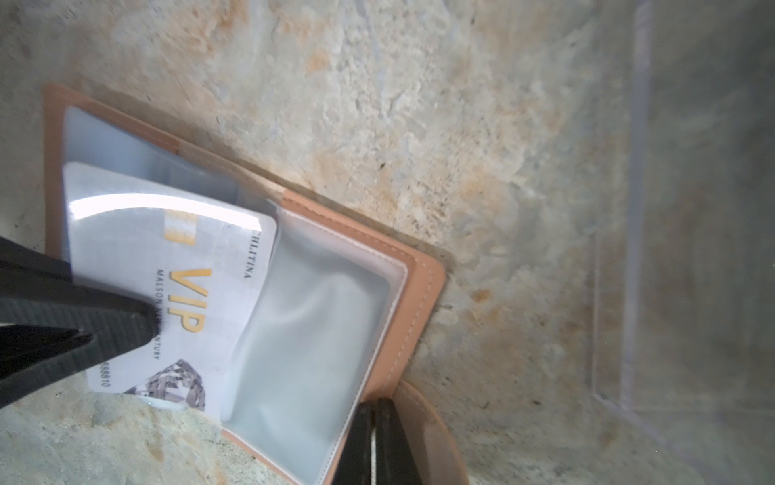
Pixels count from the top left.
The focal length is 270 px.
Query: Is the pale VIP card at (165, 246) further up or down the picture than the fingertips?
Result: up
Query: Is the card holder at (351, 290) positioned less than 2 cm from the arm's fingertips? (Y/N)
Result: N
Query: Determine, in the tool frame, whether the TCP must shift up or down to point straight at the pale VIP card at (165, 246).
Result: up
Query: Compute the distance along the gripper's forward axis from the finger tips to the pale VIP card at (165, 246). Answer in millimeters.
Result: 19 mm
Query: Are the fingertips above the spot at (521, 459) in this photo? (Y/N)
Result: Y
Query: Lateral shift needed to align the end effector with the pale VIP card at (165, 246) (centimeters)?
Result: left by 7.1 cm
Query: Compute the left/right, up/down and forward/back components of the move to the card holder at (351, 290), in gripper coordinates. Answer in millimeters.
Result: left by 9 mm, up by 38 mm, forward by 14 mm
